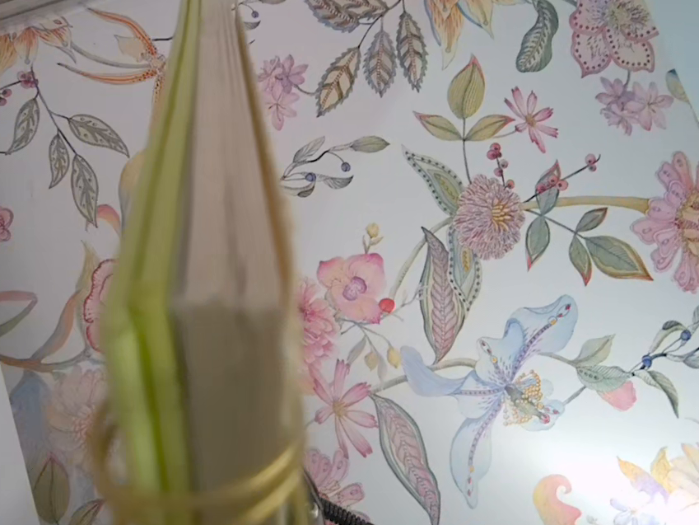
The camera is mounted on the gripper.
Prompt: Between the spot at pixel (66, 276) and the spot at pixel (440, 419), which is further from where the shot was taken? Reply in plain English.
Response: It would be the spot at pixel (440, 419).

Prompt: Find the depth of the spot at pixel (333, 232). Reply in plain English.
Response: Close to 28.7 inches.

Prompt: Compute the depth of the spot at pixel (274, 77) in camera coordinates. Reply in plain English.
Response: 28.4 inches.

